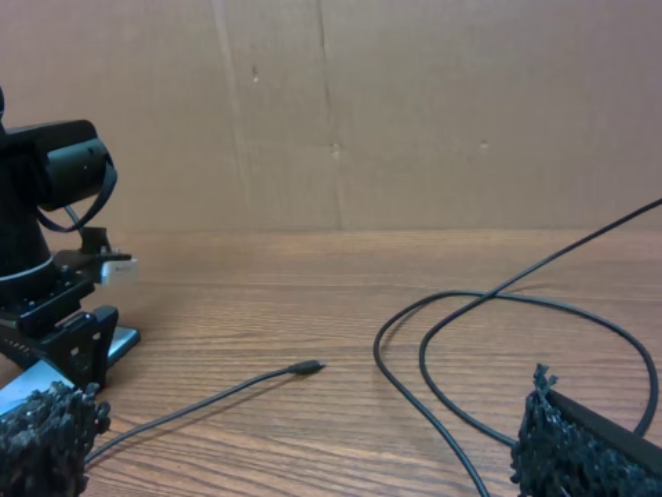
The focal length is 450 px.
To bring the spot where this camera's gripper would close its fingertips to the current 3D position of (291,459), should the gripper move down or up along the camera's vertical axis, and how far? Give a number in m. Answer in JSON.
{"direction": "down", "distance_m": 0.111}

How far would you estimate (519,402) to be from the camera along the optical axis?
13.16 inches

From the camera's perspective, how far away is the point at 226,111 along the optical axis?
0.632 metres

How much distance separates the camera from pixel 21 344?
13.09 inches

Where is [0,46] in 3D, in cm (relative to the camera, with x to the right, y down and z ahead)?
(-52.2, -32.0, 67.6)

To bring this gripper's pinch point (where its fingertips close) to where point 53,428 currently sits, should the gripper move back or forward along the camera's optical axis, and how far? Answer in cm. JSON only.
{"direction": "back", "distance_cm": 1.7}

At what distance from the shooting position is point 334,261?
572mm

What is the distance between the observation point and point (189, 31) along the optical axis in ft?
1.960

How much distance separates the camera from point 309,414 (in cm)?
34.3

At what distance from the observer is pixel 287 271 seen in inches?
22.15

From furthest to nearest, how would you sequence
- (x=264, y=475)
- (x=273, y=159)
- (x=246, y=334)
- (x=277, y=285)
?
(x=273, y=159), (x=277, y=285), (x=246, y=334), (x=264, y=475)

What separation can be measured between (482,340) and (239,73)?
459mm

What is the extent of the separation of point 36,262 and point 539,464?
36.7 centimetres

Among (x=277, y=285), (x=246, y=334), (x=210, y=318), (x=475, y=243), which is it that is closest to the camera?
(x=246, y=334)

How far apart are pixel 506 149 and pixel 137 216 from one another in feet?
1.905

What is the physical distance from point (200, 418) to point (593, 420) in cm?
32.8

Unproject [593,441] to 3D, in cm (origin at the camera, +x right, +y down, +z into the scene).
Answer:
(4.3, 3.2, 7.5)

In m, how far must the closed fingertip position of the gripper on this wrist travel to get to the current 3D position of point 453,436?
0.254

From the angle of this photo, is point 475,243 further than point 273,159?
No

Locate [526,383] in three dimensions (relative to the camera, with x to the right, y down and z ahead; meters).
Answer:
(0.150, 0.104, 0.351)

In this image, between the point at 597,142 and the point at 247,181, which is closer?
the point at 597,142

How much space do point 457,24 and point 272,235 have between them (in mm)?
370

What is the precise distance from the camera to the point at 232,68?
0.605 meters

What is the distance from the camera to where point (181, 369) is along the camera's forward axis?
40.9 cm

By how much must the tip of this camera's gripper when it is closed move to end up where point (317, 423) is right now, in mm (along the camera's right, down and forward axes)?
(-5, 96, 241)

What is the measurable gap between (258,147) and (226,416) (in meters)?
0.405
